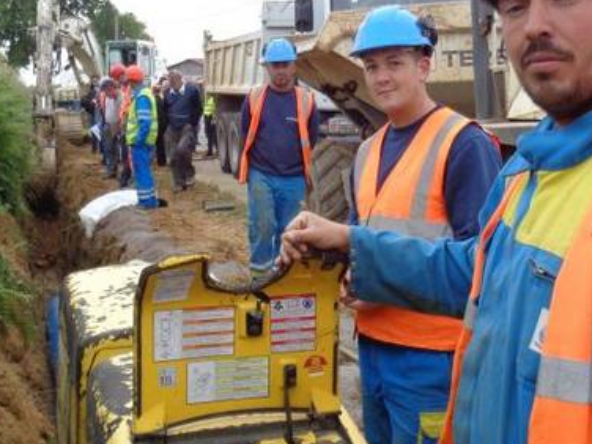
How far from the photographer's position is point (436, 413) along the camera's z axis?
292 cm

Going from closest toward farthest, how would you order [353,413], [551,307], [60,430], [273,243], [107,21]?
[551,307] → [60,430] → [353,413] → [273,243] → [107,21]

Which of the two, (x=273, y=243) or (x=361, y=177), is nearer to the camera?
(x=361, y=177)

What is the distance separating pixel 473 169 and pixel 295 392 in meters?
0.92

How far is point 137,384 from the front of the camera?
251cm

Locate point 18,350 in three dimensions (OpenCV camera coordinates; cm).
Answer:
(-212, 98, 658)

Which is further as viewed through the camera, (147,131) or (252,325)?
(147,131)

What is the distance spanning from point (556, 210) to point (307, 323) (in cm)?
130

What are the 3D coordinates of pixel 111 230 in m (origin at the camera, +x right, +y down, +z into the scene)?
(-1.83, 0.09, 8.58)

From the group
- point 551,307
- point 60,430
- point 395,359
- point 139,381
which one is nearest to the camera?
point 551,307

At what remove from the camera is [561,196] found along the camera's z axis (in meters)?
1.48

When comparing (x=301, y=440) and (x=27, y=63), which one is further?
(x=27, y=63)

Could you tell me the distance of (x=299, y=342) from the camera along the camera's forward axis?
8.79ft

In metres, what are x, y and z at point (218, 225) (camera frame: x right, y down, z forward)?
(-1.02, 0.05, 11.33)

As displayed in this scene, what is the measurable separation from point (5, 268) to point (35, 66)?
10440 mm

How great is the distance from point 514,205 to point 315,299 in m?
1.07

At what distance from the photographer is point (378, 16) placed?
310cm

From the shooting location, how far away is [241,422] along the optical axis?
267 centimetres

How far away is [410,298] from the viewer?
2417mm

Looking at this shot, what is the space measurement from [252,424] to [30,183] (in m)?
11.5

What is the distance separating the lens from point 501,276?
5.24 ft

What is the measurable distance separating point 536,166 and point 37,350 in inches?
242

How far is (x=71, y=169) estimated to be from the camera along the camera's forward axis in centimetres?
1625
